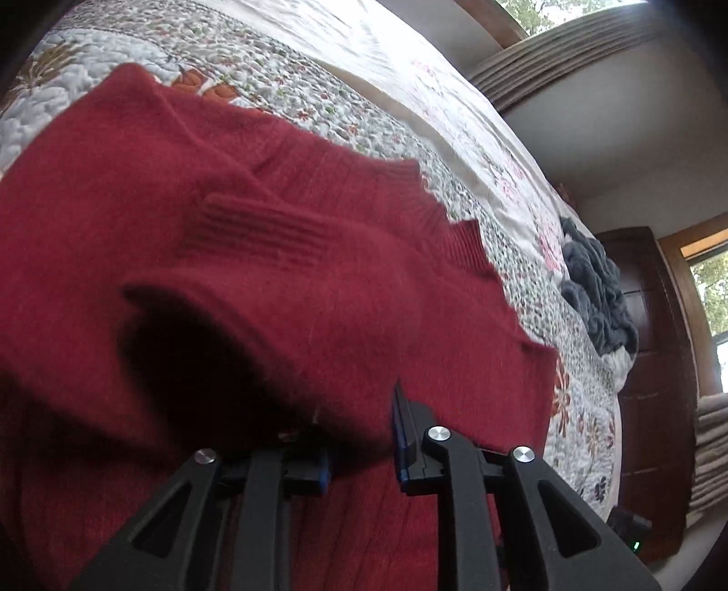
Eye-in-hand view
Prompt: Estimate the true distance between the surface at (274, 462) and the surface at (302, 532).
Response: 3.1 inches.

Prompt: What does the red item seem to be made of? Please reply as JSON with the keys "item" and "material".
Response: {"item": "red garment", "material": "knitted fabric"}

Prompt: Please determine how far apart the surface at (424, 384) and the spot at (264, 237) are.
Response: 5.4 inches.

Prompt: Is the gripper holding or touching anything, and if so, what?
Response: A fold of red knitted fabric

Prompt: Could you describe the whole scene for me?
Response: A red knitted garment lies partly folded on a bed with a patterned, quilted cover, and dark gripper jaws are at its near edge. Further back there is a white floral cloth, a bundle of dark grey fabric and a dark wooden panel. Windows with trees outside and gathered curtains or blinds can be seen at the top and right.

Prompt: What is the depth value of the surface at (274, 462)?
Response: 2.5 inches.

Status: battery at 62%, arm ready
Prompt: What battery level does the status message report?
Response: 62%

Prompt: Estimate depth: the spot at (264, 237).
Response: 4.5 inches.

